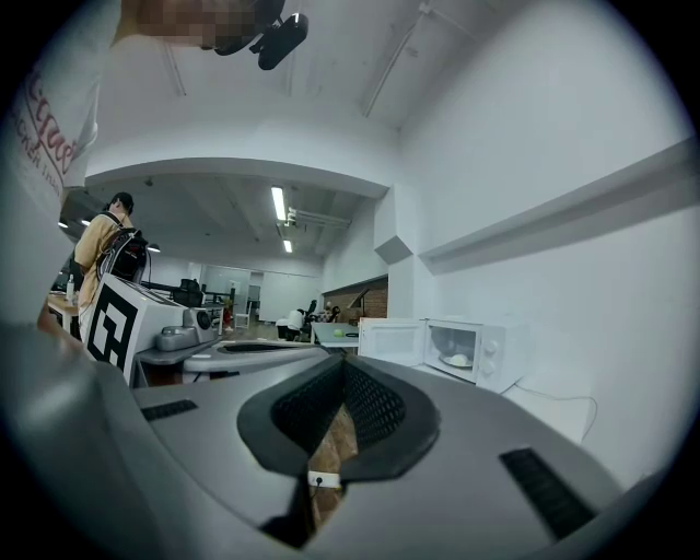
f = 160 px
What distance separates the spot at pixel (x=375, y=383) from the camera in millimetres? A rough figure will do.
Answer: It's about 75 millimeters away.
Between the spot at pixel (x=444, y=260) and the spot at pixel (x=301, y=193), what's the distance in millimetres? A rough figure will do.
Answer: It's about 2878 millimeters.
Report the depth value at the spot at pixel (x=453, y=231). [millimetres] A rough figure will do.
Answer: Looks like 904 millimeters.
